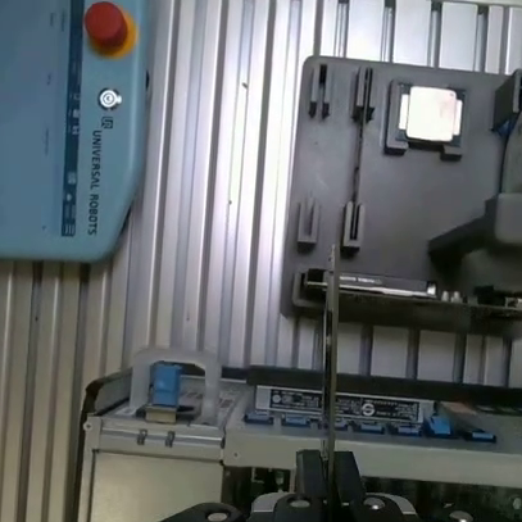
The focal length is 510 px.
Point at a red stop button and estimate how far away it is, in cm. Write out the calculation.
Position in the image: (105, 25)
Endpoints: (85, 25), (127, 25)
Apparent size = 127 - 85 = 42 px
Actual size: about 3.0 cm
Distance from the camera = focal length * actual size / apparent size = 510 * 3.0 / 42 = 36.4 cm
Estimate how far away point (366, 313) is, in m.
0.411
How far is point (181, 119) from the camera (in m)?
0.423
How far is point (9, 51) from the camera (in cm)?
38.6
